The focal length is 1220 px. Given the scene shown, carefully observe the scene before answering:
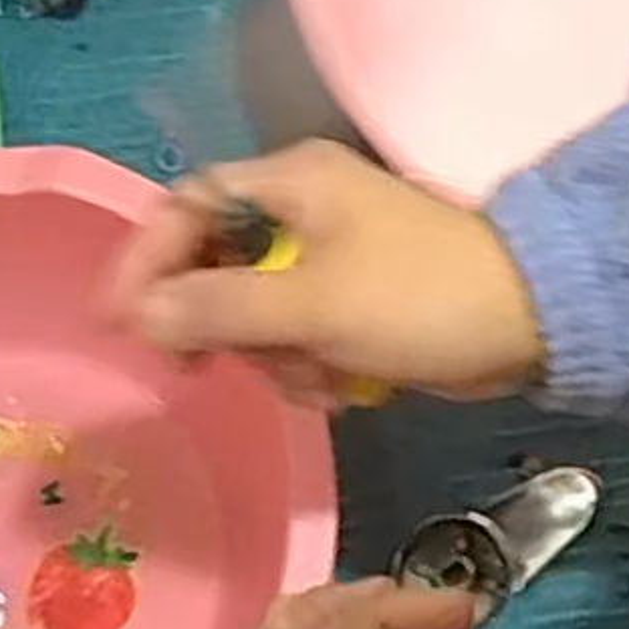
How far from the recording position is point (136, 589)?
563 millimetres

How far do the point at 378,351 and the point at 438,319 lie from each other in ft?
0.06

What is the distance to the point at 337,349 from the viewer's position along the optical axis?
32.9 cm

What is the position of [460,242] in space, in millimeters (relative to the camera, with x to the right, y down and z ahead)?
(40, -19, 327)

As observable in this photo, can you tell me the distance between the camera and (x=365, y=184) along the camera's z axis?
1.097ft

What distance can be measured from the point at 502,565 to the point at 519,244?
0.27m

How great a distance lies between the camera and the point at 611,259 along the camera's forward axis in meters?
0.32

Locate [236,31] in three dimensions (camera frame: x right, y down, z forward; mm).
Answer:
(-43, -158, 670)

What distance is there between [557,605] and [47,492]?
0.24m

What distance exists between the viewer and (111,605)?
0.56 m

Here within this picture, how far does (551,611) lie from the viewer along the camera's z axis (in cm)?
55.9

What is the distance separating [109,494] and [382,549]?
0.13 metres

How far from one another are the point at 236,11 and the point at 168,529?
0.28 metres

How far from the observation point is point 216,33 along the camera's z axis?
0.67m

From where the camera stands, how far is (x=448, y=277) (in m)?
0.32

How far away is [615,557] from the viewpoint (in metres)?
0.57

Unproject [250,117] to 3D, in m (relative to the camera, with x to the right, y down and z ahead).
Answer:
(-0.034, -0.107, 0.656)
